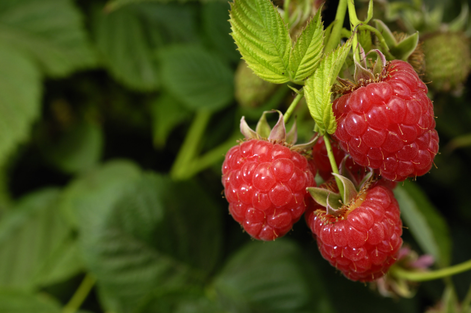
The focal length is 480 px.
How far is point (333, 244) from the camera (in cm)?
9.1
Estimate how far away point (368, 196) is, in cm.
9.2
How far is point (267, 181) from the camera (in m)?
0.090
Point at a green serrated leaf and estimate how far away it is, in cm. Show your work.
Position in the image: (325, 86)
Opposite edges: (319, 131), (351, 36)
Size in the image = √((351 − 319)² + (131 − 36)²) = 100 px
Actual size ≈ 1.7 cm
Depth = focal length × actual size ÷ size in the image = 480 × 1.7 ÷ 100 = 8.2 cm
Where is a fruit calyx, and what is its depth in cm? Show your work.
Position in the image: (275, 132)
Opposite edges: (240, 123), (314, 144)
Size in the image = √((314 − 240)² + (144 − 123)²) = 77 px
Actual size ≈ 1.5 cm
Depth = focal length × actual size ÷ size in the image = 480 × 1.5 ÷ 77 = 9.4 cm
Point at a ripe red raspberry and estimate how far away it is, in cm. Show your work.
Position in the image: (389, 124)
Opposite edges: (377, 82), (405, 178)
Size in the image = √((405 − 377)² + (178 − 82)²) = 100 px
Actual size ≈ 1.7 cm
Depth = focal length × actual size ÷ size in the image = 480 × 1.7 ÷ 100 = 8.2 cm
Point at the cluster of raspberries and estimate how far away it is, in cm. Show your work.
Position in the image: (365, 146)
Opposite edges: (252, 235), (433, 110)
Size in the image = √((433 − 252)² + (235 − 110)²) = 220 px
Actual size ≈ 4.1 cm
Depth = focal length × actual size ÷ size in the image = 480 × 4.1 ÷ 220 = 8.9 cm
